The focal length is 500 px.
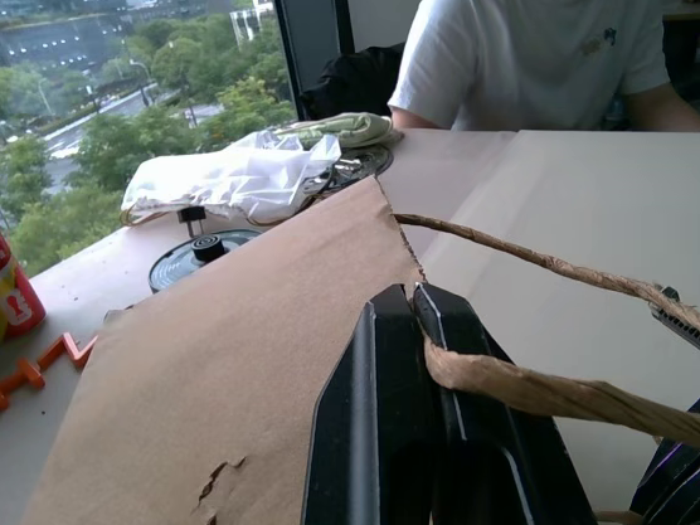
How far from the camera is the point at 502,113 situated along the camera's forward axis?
0.85 metres

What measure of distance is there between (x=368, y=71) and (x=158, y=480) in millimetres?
954

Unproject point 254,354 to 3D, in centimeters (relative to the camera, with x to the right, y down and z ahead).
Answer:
(-2.6, 2.6, 13.7)

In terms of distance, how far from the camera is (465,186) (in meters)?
0.56

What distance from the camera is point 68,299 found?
0.48 m

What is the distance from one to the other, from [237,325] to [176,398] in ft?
0.09

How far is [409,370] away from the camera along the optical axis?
0.209ft

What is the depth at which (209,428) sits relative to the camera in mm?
125

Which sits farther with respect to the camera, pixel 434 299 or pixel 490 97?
pixel 490 97

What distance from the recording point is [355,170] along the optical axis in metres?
0.65

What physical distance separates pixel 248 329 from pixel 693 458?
134 mm

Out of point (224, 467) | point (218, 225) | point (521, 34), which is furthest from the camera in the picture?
point (521, 34)

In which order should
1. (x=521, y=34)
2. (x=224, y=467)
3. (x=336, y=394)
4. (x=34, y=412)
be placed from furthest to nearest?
(x=521, y=34) → (x=34, y=412) → (x=224, y=467) → (x=336, y=394)

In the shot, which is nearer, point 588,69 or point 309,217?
point 309,217

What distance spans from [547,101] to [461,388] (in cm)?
88.7

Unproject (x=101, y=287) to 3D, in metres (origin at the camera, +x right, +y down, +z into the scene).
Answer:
(-0.243, 0.025, 0.491)

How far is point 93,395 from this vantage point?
0.580 ft

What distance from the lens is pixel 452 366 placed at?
6.1 cm

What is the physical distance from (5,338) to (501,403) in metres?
0.50

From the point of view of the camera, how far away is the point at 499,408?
0.195 feet

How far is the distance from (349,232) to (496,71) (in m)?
0.76

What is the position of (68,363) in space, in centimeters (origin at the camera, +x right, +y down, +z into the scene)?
(-22.2, 8.0, 39.6)

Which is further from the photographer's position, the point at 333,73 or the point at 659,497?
the point at 333,73
